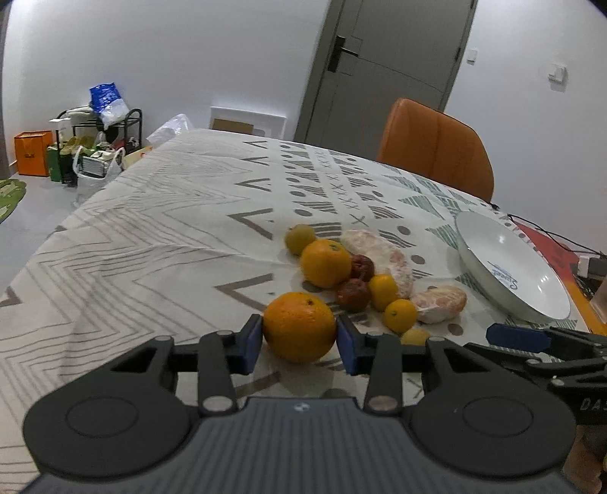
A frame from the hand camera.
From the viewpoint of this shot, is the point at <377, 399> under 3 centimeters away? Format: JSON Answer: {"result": false}
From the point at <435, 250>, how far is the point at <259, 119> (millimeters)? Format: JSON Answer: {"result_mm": 1507}
